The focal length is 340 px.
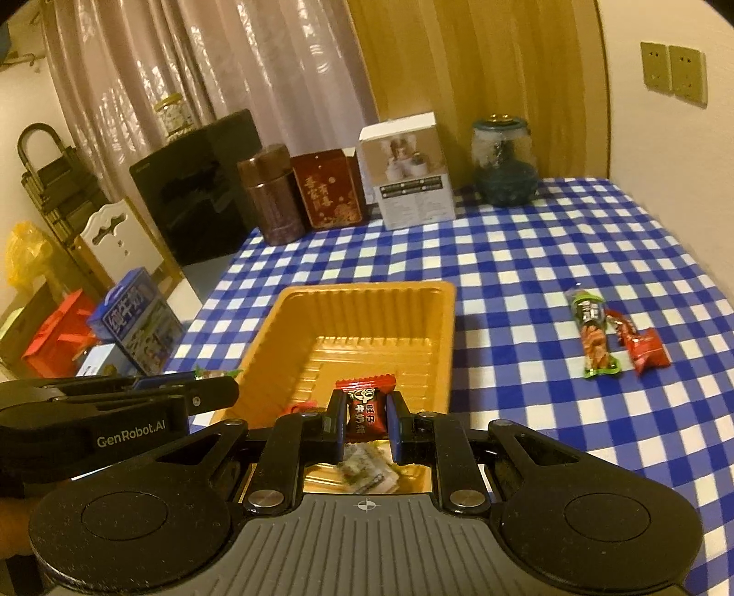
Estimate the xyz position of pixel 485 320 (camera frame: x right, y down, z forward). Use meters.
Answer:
(0.143, 0.004, 0.394)

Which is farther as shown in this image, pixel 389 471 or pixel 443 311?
pixel 443 311

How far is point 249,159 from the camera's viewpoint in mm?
577

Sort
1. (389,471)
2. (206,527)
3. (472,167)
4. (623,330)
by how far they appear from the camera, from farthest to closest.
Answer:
(472,167), (623,330), (389,471), (206,527)

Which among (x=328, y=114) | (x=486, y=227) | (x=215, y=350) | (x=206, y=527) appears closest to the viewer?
(x=206, y=527)

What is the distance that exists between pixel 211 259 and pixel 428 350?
0.81 meters

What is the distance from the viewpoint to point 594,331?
1.001 ft

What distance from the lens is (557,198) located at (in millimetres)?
566

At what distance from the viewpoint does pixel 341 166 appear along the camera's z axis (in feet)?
1.90

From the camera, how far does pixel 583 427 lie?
0.851 ft

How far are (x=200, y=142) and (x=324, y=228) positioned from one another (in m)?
0.42

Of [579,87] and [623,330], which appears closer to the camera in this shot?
[623,330]

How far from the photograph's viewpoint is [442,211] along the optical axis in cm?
57.8

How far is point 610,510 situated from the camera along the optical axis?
0.147 feet

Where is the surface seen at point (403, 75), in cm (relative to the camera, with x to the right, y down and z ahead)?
(7.1, -45.7, 53.0)

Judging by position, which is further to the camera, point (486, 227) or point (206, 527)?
point (486, 227)

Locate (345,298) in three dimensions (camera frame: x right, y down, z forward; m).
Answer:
(-0.024, -0.022, 0.406)

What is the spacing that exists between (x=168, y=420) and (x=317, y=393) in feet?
0.87

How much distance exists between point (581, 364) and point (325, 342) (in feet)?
1.01

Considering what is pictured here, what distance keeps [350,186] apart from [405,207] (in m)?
0.11

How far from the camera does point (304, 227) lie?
68.0 cm

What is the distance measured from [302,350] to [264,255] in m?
0.32

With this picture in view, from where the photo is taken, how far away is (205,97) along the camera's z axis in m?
1.24
